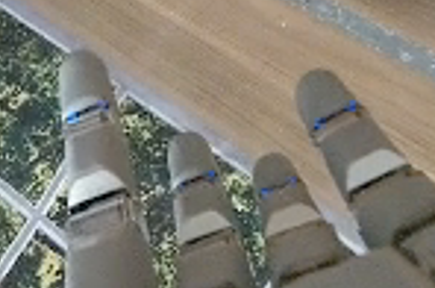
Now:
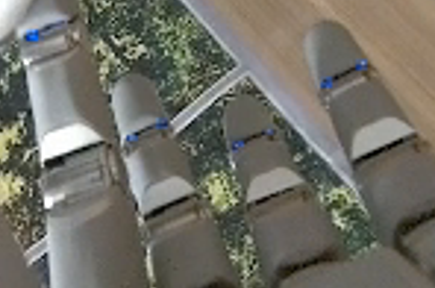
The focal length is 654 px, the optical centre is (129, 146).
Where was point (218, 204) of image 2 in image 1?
hidden
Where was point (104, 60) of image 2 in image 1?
out of view
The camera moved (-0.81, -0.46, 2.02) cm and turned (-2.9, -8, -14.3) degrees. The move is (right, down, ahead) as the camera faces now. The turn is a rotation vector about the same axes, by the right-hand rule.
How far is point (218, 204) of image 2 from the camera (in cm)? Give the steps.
In image 1: hidden, so can't triangulate
Estimated depth: about 52.6 cm
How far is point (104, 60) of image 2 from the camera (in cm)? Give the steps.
In image 1: out of view, so can't triangulate
Estimated depth: about 60.5 cm
